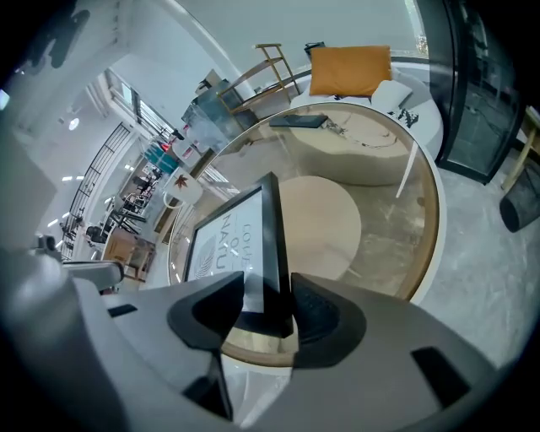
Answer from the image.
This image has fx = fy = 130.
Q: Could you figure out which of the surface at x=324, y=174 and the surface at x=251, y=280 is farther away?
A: the surface at x=324, y=174
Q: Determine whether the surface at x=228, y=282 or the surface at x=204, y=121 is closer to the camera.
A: The surface at x=228, y=282 is nearer.
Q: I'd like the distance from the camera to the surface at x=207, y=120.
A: About 102.4 cm.
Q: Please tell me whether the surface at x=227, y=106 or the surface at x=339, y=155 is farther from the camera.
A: The surface at x=227, y=106 is further away.
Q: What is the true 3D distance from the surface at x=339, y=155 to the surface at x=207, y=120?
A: Best guess: 125.0 cm.
